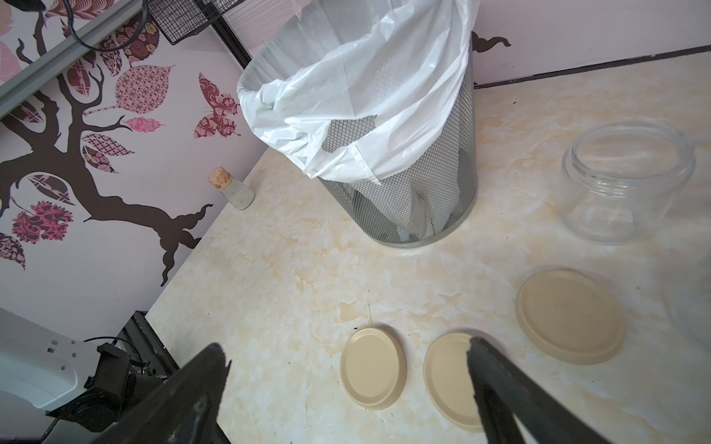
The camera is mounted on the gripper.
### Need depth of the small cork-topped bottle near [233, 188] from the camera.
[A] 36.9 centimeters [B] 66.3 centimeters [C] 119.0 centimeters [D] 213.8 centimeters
[B] 66.3 centimeters

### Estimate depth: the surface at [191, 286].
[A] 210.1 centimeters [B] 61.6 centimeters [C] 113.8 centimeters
[B] 61.6 centimeters

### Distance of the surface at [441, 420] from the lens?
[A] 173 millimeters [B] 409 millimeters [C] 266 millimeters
[C] 266 millimeters

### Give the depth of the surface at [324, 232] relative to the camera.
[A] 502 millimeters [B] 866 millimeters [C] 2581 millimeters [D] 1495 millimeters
[A] 502 millimeters

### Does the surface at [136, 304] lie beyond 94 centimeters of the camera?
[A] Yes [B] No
[B] No

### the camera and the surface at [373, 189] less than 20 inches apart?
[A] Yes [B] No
[A] Yes

